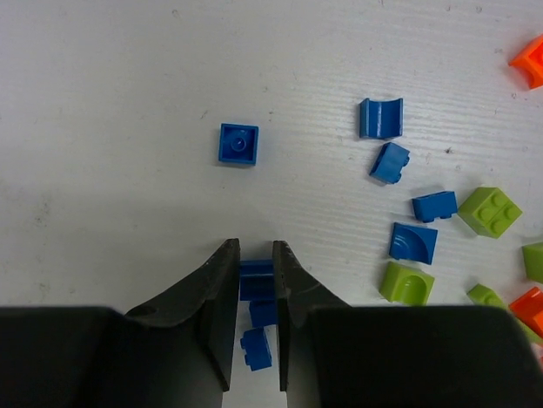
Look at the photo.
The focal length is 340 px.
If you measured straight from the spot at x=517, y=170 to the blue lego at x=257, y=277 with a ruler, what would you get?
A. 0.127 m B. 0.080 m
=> A
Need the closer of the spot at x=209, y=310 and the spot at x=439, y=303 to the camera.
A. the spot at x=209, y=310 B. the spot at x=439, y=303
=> A
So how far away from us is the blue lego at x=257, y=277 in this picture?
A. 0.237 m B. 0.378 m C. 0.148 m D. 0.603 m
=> C
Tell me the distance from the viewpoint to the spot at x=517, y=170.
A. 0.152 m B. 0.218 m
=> A
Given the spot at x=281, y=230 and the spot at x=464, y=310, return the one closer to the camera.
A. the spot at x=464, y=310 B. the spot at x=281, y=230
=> A
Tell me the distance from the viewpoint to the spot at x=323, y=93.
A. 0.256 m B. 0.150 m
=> B
